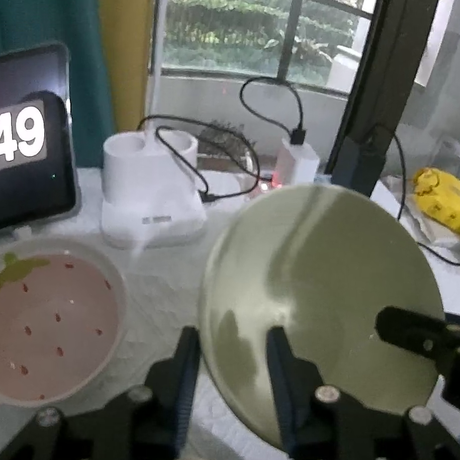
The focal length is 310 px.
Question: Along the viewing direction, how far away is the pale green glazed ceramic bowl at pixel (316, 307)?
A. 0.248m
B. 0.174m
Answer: B. 0.174m

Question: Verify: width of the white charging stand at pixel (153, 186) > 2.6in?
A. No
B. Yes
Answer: B. Yes

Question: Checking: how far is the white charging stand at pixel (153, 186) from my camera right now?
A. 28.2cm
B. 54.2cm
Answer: A. 28.2cm

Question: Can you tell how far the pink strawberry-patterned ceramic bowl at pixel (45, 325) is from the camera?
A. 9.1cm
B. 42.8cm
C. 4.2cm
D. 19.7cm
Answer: D. 19.7cm

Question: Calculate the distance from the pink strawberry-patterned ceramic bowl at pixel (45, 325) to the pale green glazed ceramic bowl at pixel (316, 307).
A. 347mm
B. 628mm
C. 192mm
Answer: C. 192mm

